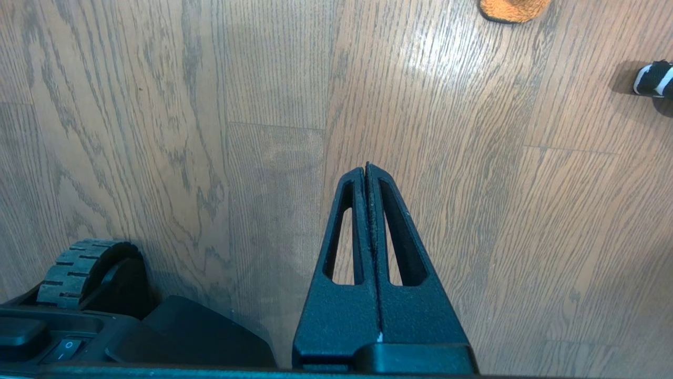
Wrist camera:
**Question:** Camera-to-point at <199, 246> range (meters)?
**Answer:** 0.495 metres from the camera.

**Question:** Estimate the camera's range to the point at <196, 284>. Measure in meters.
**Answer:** Approximately 0.519 metres.

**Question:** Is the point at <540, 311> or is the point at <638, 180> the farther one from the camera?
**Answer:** The point at <540, 311> is further.

